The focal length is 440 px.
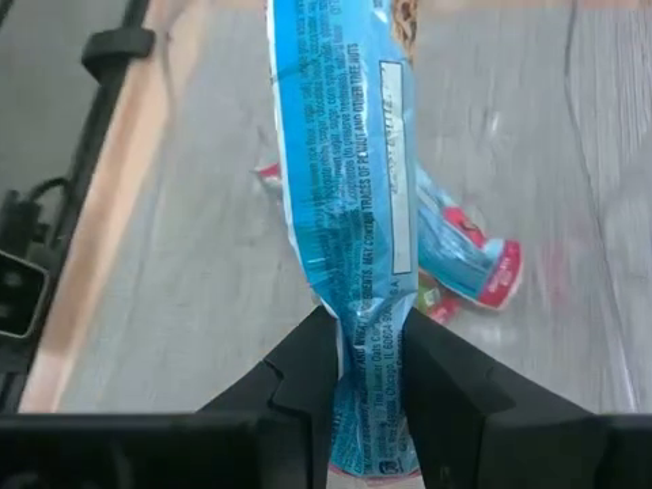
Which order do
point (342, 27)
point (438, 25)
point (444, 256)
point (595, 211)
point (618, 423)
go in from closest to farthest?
point (618, 423) → point (342, 27) → point (444, 256) → point (595, 211) → point (438, 25)

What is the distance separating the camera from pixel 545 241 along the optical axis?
0.242m

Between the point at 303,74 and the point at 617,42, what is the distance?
0.289 m

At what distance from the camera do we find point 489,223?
0.252m

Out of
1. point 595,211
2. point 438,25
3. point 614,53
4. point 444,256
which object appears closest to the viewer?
point 444,256

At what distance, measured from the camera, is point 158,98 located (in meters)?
0.337

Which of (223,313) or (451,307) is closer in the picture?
(451,307)

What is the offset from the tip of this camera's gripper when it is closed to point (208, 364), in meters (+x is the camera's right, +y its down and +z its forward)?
(-0.076, 0.049, 0.141)

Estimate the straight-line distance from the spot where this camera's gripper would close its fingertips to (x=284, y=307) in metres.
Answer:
0.149

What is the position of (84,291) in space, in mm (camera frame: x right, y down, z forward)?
(-155, 30, 282)

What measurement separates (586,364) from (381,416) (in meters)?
0.167

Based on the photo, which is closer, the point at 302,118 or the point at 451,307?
the point at 302,118

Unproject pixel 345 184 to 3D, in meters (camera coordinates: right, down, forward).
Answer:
(0.004, -0.013, 0.093)

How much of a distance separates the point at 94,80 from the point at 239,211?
19.2 cm

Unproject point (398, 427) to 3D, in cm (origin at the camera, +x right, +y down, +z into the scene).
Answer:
(1.6, 4.1, 9.9)

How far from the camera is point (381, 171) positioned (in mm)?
93

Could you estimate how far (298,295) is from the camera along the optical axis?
25.5 cm

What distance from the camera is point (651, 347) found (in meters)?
0.213

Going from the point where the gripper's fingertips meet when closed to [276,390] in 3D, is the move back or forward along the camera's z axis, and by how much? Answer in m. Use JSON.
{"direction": "back", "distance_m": 0.045}

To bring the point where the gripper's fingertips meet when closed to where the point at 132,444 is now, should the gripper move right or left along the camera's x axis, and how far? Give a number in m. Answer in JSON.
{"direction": "left", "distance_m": 0.025}

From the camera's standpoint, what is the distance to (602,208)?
24.3 cm

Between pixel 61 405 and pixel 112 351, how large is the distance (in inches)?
1.62

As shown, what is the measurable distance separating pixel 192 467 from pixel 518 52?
12.93 inches

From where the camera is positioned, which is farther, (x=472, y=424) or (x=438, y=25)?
(x=438, y=25)

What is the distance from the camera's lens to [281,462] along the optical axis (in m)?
0.042

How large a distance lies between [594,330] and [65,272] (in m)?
0.314

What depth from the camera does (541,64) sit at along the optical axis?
11.35 inches
